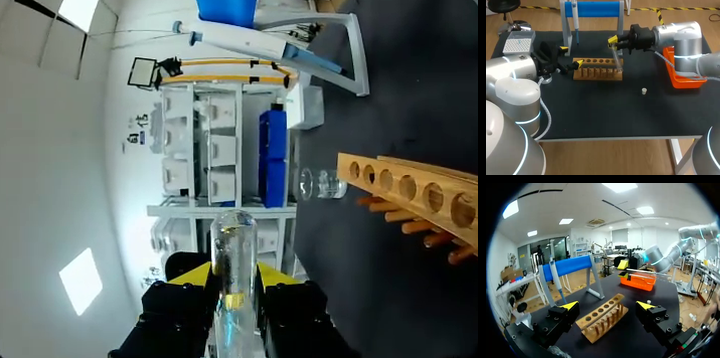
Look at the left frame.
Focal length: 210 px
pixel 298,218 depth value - 72 cm
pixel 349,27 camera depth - 27 cm
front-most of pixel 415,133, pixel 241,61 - Pixel 415,133
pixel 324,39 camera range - 41 cm
